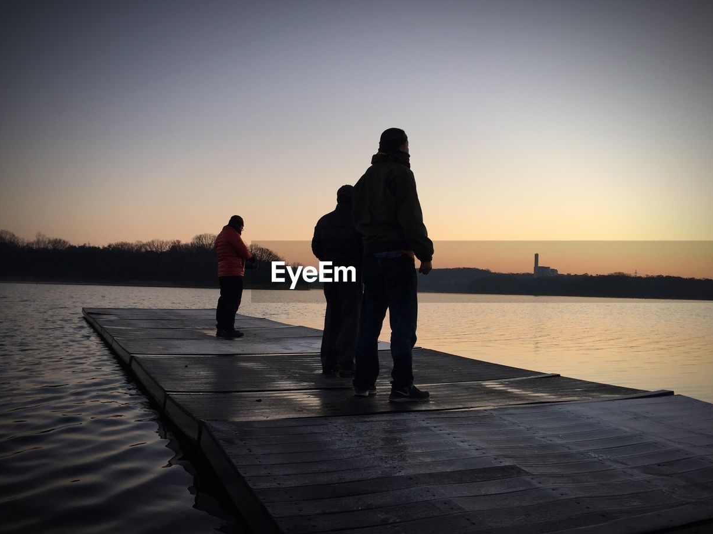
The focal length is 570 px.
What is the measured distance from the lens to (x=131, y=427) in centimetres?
528

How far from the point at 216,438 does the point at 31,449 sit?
6.46 ft

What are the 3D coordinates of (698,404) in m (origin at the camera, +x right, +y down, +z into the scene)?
(3.01, 1.21, 4.98)

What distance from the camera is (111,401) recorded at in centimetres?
647

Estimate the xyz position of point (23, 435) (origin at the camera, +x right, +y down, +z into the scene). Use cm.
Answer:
(-280, 142, 484)

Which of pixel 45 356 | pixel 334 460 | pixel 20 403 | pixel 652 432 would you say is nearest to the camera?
pixel 334 460

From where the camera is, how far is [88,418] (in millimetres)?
5550

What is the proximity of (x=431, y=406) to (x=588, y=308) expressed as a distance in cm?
6447

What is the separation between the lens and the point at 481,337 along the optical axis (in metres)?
20.2

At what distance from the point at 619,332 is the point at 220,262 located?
837 inches

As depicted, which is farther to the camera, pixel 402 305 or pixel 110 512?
pixel 402 305

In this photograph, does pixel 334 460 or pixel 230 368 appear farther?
pixel 230 368

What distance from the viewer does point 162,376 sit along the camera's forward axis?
6006 millimetres

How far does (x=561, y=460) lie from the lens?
11.1 ft

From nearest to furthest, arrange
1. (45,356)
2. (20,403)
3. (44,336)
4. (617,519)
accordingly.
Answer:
(617,519), (20,403), (45,356), (44,336)

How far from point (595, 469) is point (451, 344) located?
14027 mm

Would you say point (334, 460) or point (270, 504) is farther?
point (334, 460)

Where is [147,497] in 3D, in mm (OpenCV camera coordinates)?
(-1295, 1431, 3559)

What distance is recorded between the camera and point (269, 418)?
4.12 meters

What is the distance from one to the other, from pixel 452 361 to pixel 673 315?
45515mm

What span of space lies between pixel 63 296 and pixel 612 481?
48.7m

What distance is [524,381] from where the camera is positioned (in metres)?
6.28

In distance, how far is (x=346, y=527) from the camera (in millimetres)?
2453
